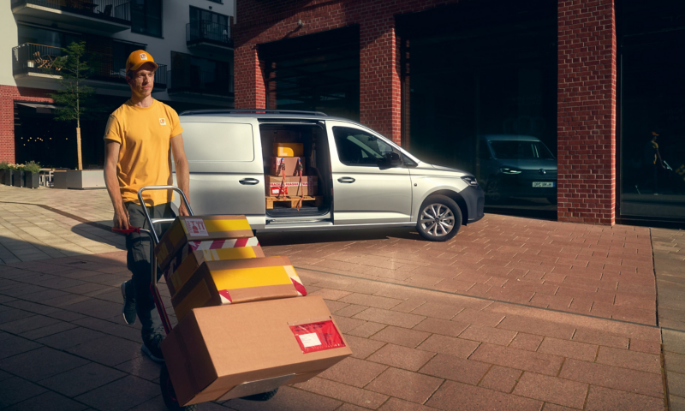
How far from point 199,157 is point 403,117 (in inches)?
261

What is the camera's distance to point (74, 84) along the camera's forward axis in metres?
27.1

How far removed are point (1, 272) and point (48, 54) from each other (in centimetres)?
2500

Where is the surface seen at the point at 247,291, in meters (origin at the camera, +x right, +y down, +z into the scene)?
(-0.45, 0.41, 2.56)

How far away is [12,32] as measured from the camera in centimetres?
2700

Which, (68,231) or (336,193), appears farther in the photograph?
(68,231)

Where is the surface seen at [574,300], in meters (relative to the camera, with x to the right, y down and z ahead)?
(2.19, 0.90, 5.13)

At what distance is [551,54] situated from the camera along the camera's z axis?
10.5 m

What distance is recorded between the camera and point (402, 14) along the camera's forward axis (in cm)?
1223

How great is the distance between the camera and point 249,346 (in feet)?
7.70

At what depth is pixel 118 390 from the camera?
3.20 meters

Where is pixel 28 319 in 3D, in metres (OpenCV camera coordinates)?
(-2.64, 0.96, 4.56)

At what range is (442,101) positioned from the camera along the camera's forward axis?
1233 centimetres

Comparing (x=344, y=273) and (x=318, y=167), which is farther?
(x=318, y=167)

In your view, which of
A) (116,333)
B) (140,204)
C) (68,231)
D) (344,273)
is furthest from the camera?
(68,231)

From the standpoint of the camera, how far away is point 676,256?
7262 mm

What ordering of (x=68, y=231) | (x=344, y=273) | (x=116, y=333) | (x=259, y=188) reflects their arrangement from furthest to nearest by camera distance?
1. (x=68, y=231)
2. (x=259, y=188)
3. (x=344, y=273)
4. (x=116, y=333)

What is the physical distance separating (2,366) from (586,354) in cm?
395

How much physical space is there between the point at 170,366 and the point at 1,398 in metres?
1.33

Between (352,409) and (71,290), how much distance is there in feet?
12.5

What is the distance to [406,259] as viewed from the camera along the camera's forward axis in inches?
278

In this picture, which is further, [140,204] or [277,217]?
[277,217]

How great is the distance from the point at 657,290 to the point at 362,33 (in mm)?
9259
